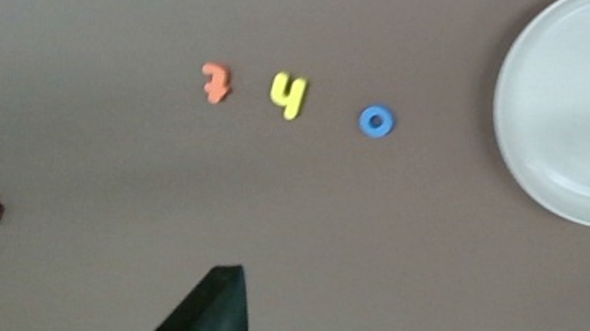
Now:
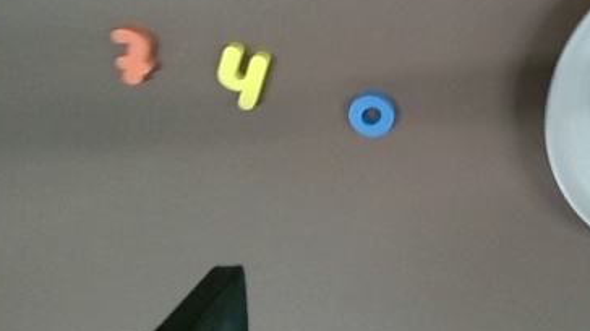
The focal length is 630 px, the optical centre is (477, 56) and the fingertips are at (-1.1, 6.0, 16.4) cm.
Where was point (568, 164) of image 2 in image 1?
[519, 157]
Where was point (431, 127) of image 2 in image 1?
[419, 128]
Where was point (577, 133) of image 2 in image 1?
[522, 131]
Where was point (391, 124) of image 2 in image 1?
[391, 127]
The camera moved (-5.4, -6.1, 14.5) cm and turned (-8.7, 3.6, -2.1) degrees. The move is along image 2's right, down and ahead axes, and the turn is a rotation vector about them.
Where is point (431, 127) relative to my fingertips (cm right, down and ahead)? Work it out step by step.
Same point in image 1: (419, 128)
Lens distortion: small
Corrected for the turn = (419, 128) rotated by (8.7, -3.6, 2.1) degrees = (378, 29)
Parallax in y = 29 - 127 = -98 px
Pixels from centre = 29 - 56 = -27 px
Depth = (focal length * move down - pixels from centre * move ahead) / parallax = (630 * (-6.1) - (-27) * 14.5) / (-98) = (-3843 - (-391.5)) / (-98) = -3451.5 / (-98) = 35.2 cm
Right of the camera = (x - centre x) * depth / focal length = (431 - 477) * 35.2 / 630 = -2.6 cm
Down from the camera = (y - centre y) * depth / focal length = (127 - 56) * 35.2 / 630 = 4.0 cm
From the fingertips = (right, down, depth) - fingertips = (-2.6, 4.0, 35.2) - (-1.1, 6.0, 16.4) = (-1.5, -2.0, 18.8) cm
Is that point where the fingertips would close? no
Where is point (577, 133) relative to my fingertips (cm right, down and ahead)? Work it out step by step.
Same point in image 1: (522, 131)
Lens distortion: small
Corrected for the turn = (522, 131) rotated by (8.7, -3.6, 2.1) degrees = (481, 36)
Parallax in y = 36 - 133 = -97 px
Pixels from centre = 36 - 56 = -20 px
Depth = (focal length * move down - pixels from centre * move ahead) / parallax = (630 * (-6.1) - (-20) * 14.5) / (-97) = (-3843 - (-290)) / (-97) = -3553 / (-97) = 36.6 cm
Right of the camera = (x - centre x) * depth / focal length = (577 - 477) * 36.6 / 630 = 5.8 cm
Down from the camera = (y - centre y) * depth / focal length = (133 - 56) * 36.6 / 630 = 4.5 cm
From the fingertips = (right, down, depth) - fingertips = (5.8, 4.5, 36.6) - (-1.1, 6.0, 16.4) = (6.9, -1.5, 20.2) cm
Is that point where the fingertips would close? no
